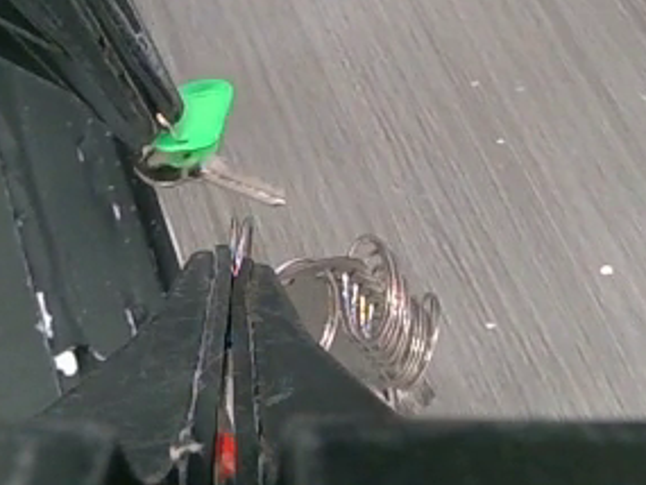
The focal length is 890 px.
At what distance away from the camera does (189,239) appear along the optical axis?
1.434 feet

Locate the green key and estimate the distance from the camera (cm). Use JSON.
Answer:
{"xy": [191, 123], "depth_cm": 27.2}

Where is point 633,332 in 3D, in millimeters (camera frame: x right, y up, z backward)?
(141, -40, -422)

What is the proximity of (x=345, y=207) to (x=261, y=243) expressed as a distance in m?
0.04

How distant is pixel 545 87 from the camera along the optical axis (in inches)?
18.20

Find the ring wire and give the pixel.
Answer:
(243, 241)

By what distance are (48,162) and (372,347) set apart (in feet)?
0.62

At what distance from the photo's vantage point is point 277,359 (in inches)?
3.83

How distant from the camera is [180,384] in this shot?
0.09 m

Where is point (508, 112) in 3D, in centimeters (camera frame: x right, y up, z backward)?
(9.4, 6.7, -45.8)

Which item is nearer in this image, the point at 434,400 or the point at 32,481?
the point at 32,481

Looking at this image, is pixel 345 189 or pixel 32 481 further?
pixel 345 189

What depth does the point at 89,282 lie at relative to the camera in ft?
1.41

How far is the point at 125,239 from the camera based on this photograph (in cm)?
43.6

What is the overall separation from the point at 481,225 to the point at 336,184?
0.07 metres

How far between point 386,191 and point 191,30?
0.460 feet

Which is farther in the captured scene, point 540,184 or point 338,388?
point 540,184

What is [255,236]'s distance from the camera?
0.43 m

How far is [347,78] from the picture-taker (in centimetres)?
46.4
